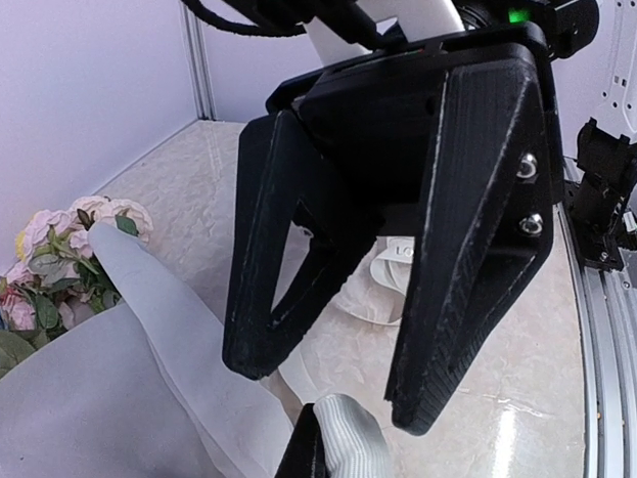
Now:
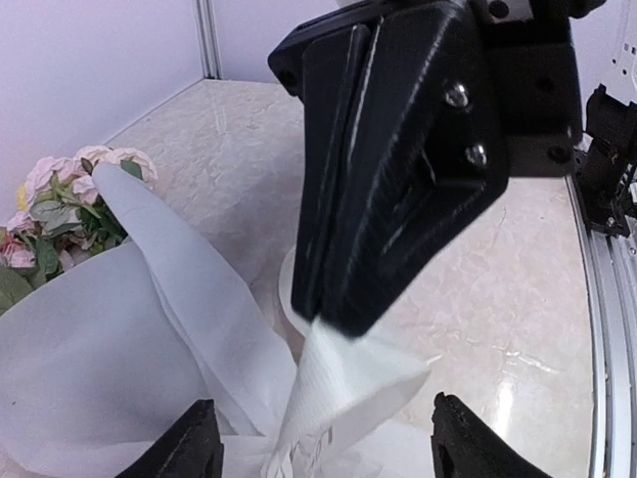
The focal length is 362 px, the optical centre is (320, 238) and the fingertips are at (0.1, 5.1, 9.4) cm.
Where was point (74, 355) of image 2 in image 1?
[78, 414]
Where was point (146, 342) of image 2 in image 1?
[146, 403]
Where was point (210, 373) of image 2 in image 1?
[207, 436]
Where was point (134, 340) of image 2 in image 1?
[134, 401]
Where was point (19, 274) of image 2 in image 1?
[22, 337]
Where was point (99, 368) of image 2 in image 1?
[102, 427]
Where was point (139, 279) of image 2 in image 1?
[136, 342]
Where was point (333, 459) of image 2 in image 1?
out of view
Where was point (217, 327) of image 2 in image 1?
[213, 392]
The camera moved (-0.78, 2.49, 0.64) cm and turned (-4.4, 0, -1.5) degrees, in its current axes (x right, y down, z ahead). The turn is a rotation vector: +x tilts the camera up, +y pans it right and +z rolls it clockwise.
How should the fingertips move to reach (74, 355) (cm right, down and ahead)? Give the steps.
Same point in image 1: (78, 414)
Lens distortion: too large to triangulate
Depth by eye: about 18.8 cm
Right of the camera: about -16.0 cm
Down from the camera: about 7.6 cm
Offset = (right, down, depth) - fingertips = (-16.0, 7.6, 18.8) - (0.1, 5.1, 9.4) = (-16.1, 2.5, 9.4) cm
Between the fingers? no
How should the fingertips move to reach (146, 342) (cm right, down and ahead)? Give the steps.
Same point in image 1: (146, 403)
Lens distortion: too large to triangulate
Depth by eye: about 20.9 cm
Right of the camera: about -11.3 cm
Down from the camera: about 6.7 cm
Offset = (right, down, depth) - fingertips = (-11.3, 6.7, 20.9) - (0.1, 5.1, 9.4) = (-11.4, 1.6, 11.5) cm
Between the fingers? no
